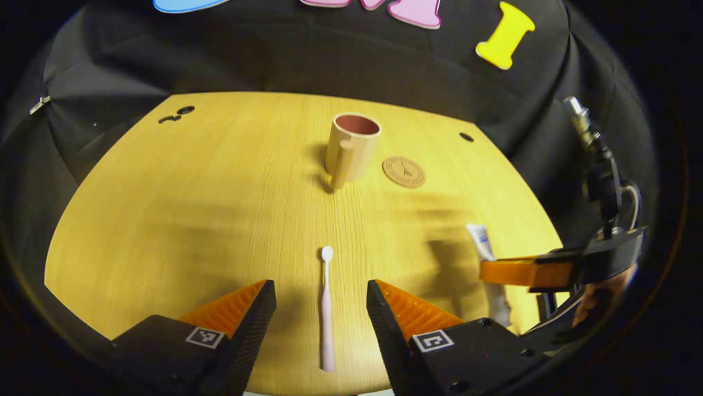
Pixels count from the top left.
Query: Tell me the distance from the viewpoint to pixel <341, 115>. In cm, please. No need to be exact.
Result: Its depth is about 33 cm.
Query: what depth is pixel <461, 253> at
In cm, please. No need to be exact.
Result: That's 31 cm.
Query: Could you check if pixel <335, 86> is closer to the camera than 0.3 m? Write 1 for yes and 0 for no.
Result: 0
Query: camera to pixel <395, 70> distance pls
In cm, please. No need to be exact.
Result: About 51 cm from the camera.
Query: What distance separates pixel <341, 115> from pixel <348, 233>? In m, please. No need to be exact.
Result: It's about 0.21 m.
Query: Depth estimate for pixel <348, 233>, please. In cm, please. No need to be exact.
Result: It's 30 cm away.
